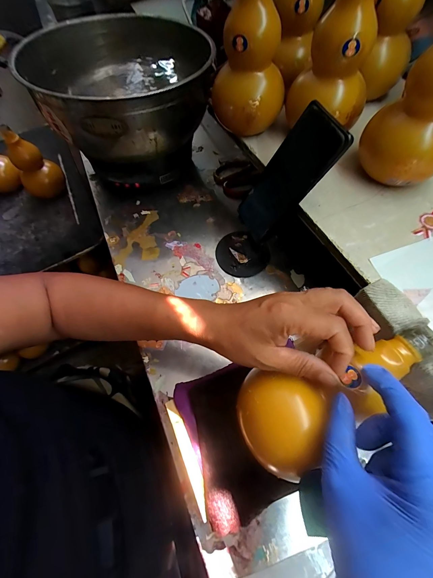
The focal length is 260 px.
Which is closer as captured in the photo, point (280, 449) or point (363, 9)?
point (280, 449)

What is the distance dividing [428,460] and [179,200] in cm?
51.0

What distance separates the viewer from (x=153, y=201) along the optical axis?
1.727 ft

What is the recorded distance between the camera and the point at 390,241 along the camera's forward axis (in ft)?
0.977

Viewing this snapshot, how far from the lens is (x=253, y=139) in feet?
1.295

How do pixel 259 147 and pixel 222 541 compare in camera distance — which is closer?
pixel 222 541

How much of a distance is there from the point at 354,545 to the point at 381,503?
0.088 feet

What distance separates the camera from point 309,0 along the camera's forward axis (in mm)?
338

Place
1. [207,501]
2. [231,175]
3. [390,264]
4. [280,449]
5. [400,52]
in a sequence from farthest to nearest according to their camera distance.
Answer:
[231,175]
[400,52]
[390,264]
[207,501]
[280,449]

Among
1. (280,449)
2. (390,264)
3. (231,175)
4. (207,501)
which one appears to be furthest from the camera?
(231,175)

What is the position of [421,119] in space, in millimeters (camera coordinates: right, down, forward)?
(221, -183, 279)

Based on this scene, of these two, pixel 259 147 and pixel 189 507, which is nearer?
pixel 189 507

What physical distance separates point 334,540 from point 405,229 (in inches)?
12.14

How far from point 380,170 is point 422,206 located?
6.9cm

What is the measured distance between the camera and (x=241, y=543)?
27.5 centimetres

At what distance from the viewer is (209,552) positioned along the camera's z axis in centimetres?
27.2

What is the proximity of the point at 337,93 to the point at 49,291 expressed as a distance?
42.9 cm

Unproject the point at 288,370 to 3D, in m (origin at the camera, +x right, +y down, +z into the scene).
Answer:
(0.060, 0.068, 0.214)

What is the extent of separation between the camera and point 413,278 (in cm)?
27.5

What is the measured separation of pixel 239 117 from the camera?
364mm

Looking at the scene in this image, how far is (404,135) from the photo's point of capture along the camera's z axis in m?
0.292

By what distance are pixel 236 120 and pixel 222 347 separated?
1.077ft

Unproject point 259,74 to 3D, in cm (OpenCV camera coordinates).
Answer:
(5.5, -27.6, 33.2)
